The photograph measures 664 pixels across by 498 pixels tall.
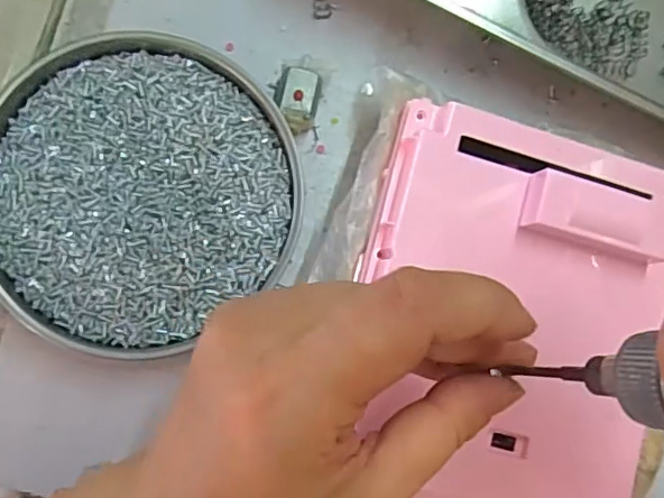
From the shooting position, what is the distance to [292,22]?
303 mm

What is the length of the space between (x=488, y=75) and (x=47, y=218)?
0.709ft

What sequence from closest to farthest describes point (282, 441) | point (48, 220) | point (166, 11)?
point (282, 441) < point (48, 220) < point (166, 11)

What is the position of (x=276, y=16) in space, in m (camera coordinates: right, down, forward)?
(-0.027, -0.112, 0.303)

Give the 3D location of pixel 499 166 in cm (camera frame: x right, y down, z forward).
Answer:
(6.7, -3.3, 25.1)

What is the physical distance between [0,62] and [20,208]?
68 mm

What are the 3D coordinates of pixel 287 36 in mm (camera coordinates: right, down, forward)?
(-21, -102, 302)

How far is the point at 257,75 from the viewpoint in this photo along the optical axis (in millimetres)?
301

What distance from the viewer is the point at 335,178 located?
30.0cm

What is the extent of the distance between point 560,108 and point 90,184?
228mm

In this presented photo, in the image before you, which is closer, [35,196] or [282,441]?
[282,441]

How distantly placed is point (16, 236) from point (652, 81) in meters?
0.312

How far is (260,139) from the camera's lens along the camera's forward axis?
0.281m

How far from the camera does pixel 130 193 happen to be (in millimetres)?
278

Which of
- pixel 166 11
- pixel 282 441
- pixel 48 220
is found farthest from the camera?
pixel 166 11

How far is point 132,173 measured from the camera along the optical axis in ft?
0.917

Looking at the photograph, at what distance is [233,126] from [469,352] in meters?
0.153

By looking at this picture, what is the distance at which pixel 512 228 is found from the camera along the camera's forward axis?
0.821ft

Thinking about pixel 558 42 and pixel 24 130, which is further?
pixel 558 42

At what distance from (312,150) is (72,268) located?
0.392ft

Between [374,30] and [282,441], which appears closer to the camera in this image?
[282,441]

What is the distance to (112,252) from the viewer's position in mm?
270

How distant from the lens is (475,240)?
0.249 m
